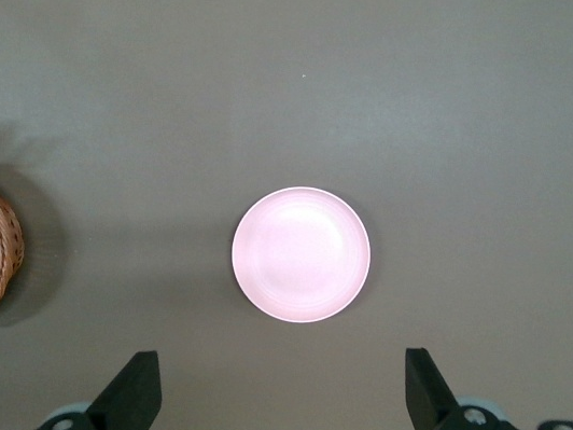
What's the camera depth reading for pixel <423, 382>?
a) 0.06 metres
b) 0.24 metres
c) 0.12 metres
c
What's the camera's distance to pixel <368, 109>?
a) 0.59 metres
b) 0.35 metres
a
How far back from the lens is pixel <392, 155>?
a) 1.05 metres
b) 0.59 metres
b
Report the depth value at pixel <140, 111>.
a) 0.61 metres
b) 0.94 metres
a
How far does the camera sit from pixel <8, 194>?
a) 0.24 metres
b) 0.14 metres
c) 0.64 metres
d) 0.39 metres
c
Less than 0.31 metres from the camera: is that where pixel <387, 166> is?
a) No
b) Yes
a
